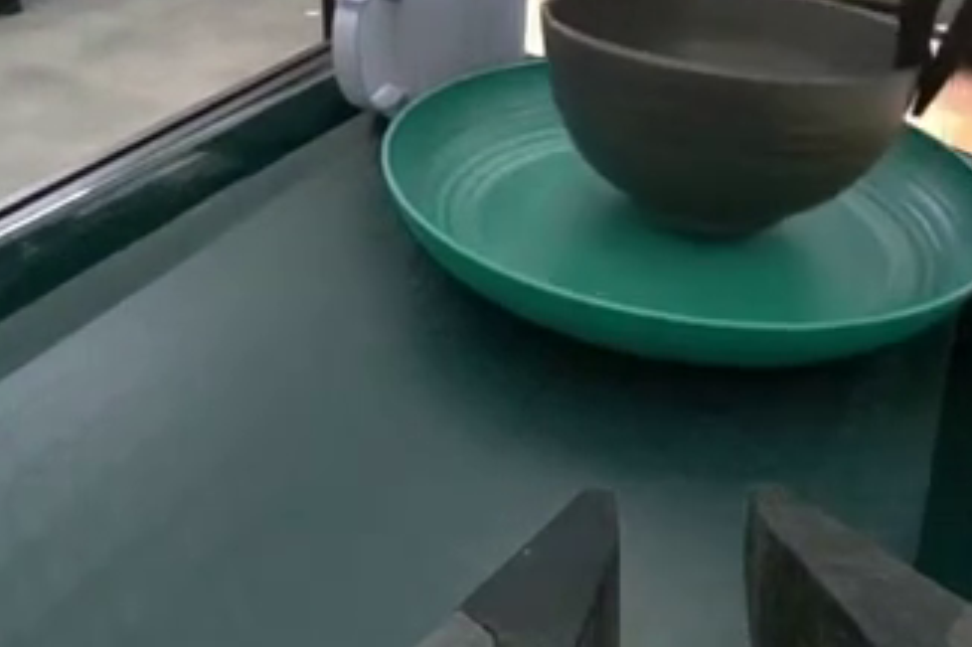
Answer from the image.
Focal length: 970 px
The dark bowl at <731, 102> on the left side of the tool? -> no
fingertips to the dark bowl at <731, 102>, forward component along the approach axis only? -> 230 millimeters
